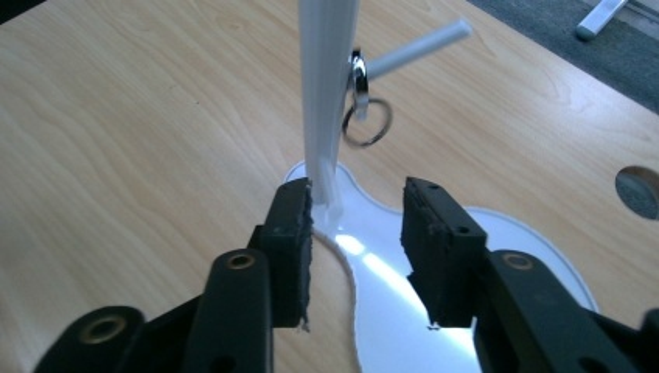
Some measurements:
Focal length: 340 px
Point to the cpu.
I don't see the cpu anywhere in the frame.

